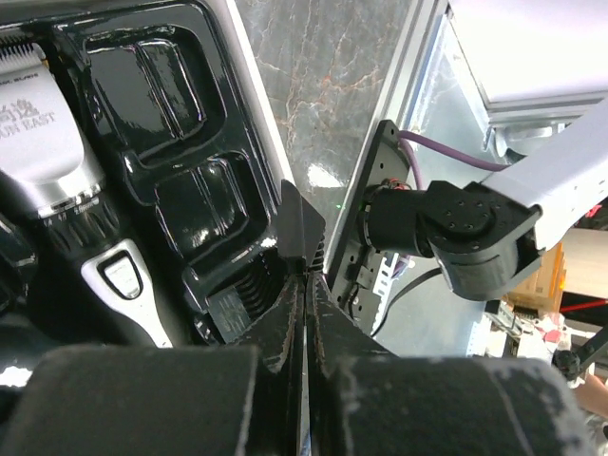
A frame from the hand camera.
[request] Point (2, 162) is how far from point (576, 87)? In millimetres, please.
[reply] About 657 mm.
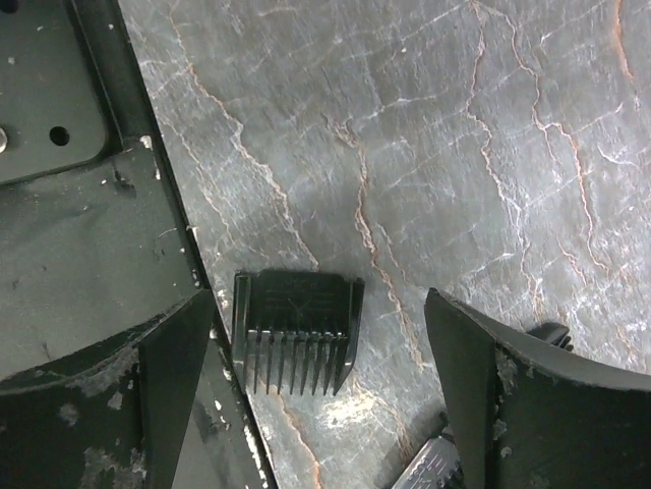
[request] Point (221, 86) is how far from point (508, 414)? In millimetres, please.
[reply] About 133 mm.
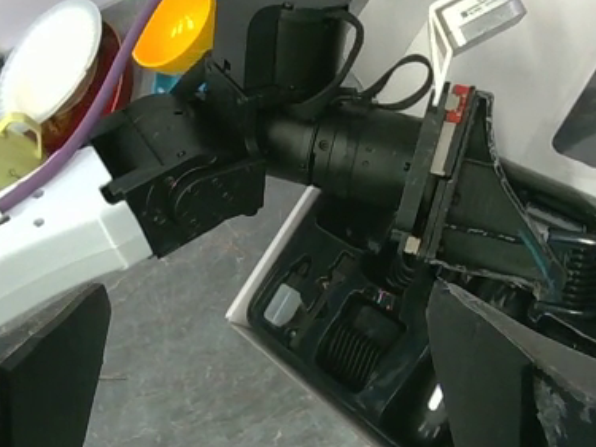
[request] Point (293, 317) is how far from point (464, 104)? In millimetres, please.
[reply] About 220 mm.
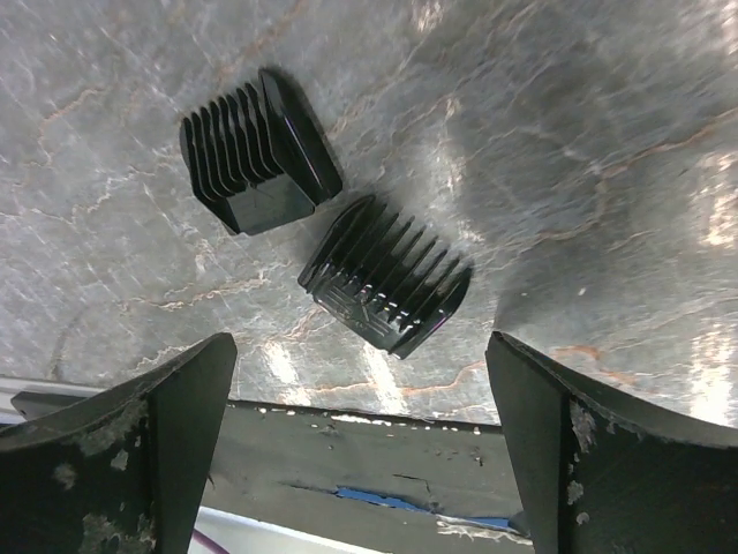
[request] Point (385, 477) is how far from point (491, 464)? In millimetres, please.
[reply] About 61 mm.
